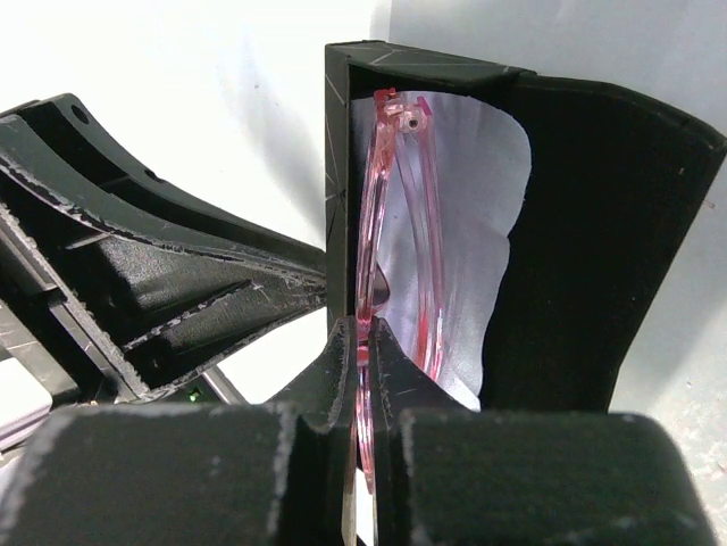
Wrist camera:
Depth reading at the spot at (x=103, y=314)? ~153 mm
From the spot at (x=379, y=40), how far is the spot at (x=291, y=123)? ~68 mm
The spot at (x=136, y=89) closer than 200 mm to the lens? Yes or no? no
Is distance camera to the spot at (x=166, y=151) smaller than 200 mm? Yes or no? no
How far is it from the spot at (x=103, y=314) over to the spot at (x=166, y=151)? ~202 mm
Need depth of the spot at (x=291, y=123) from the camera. ~195 mm
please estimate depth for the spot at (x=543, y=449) ~32 mm
